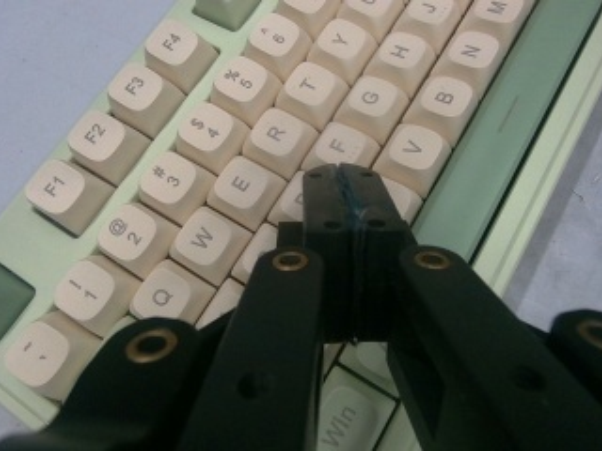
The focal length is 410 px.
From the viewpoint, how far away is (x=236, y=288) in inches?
4.33

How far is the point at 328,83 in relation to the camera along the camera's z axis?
12.5 centimetres

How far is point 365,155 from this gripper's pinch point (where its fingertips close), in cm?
2.1

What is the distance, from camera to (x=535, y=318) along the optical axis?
4.74 inches

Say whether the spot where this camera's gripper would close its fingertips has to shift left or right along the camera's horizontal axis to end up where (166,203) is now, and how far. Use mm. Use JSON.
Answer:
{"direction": "left", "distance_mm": 47}

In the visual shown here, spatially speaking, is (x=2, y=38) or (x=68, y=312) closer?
(x=68, y=312)

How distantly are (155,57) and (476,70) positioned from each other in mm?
99

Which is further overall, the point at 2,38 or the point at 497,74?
the point at 2,38

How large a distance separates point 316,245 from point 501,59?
0.090 m

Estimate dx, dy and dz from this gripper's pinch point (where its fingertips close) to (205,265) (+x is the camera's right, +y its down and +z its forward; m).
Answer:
(-0.035, 0.015, 0.004)

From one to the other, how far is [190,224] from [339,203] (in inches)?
1.83

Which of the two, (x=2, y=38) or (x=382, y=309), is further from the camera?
(x=2, y=38)

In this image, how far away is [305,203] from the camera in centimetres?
9.2

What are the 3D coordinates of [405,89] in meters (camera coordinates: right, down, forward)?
(0.032, -0.042, 0.123)

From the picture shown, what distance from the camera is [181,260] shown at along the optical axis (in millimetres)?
115

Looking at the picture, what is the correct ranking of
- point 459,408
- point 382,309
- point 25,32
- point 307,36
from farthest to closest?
point 25,32, point 307,36, point 382,309, point 459,408

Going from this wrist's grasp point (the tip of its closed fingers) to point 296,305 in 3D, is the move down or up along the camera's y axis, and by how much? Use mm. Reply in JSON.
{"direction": "down", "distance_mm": 17}

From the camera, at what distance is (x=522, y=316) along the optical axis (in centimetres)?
12.1

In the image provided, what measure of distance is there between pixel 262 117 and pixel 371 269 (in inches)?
2.49

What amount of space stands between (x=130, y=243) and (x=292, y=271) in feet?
0.198

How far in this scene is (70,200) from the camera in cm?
11.9

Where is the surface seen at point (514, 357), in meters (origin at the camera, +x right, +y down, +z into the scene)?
(0.029, 0.018, 0.054)

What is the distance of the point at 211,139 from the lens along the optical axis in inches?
4.77

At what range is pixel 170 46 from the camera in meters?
0.131

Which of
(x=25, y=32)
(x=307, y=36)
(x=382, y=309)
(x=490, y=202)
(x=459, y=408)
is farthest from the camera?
(x=25, y=32)

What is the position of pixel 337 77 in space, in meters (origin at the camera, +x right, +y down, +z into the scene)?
(0.011, -0.046, 0.126)
